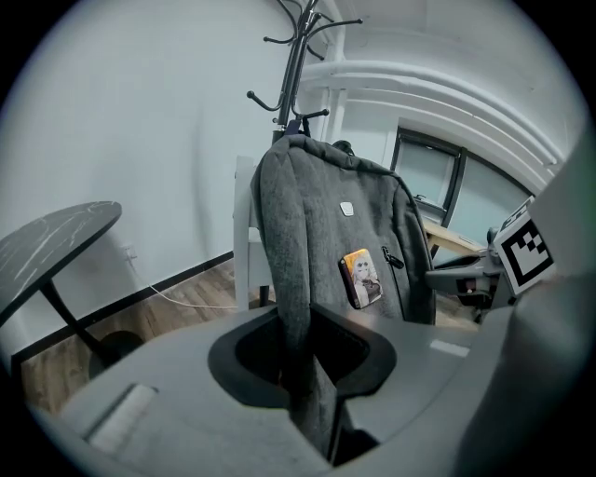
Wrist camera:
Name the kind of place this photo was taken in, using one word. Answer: Indoors
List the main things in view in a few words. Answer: Backpack, small tin-like case, coat rack, round table, white cable, window
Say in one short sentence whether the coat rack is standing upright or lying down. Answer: The coat rack is standing upright.
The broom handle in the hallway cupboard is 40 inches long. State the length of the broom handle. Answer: 40 inches
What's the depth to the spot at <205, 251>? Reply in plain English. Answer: 107.0 centimeters or so.
